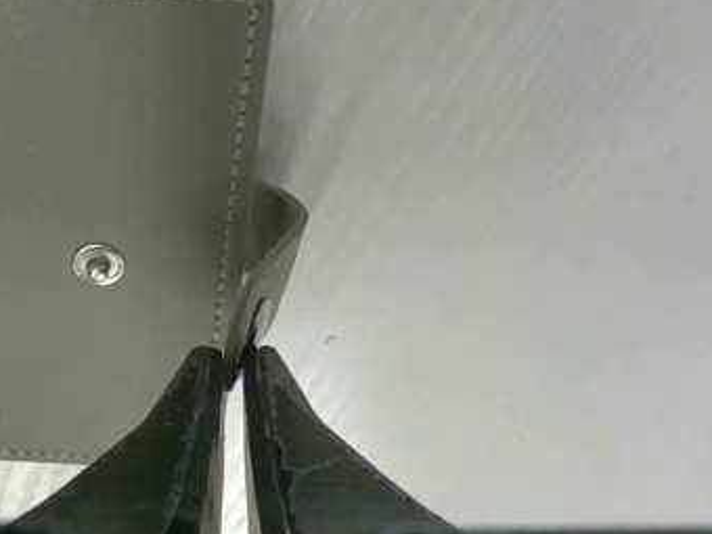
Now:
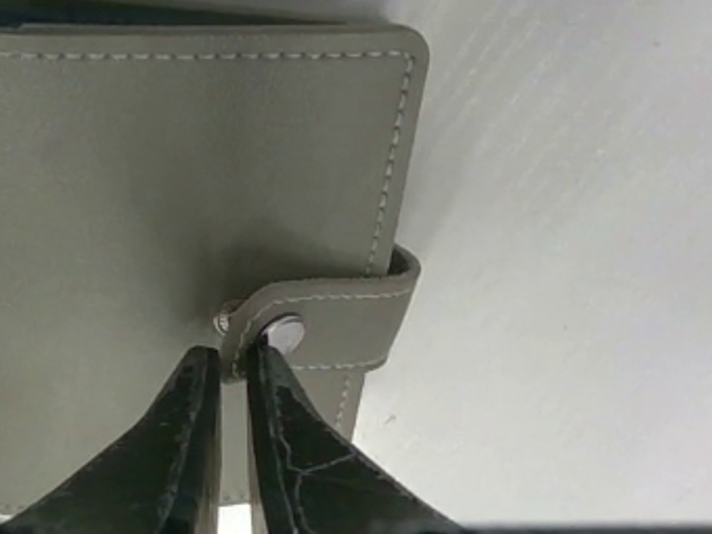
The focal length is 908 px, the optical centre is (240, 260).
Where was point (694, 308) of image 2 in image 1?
[628, 215]
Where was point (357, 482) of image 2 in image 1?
on the gripper
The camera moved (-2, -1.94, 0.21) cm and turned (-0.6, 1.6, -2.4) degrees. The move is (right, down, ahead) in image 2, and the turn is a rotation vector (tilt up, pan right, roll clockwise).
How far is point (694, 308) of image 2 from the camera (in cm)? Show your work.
Same point in image 1: (628, 215)
Lens distortion: small
Without the rotation = (628, 215) rotated by (0.6, -1.6, 2.4) degrees = (600, 222)
Parallax in x = 600 − 694 = -94 px
Pixels from centre = 600 − 240 = 360 px
Depth = (focal length × move right − pixels from centre × move ahead) / parallax = (908 × (-2) − 360 × 0.21) / (-94) = (-1816 − 75.6) / (-94) = -1891.6 / (-94) = 20.1 cm
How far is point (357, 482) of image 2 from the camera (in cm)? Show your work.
Same point in image 1: it moves with the camera, so can't triangulate
Depth by eye ≈ 8.9 cm
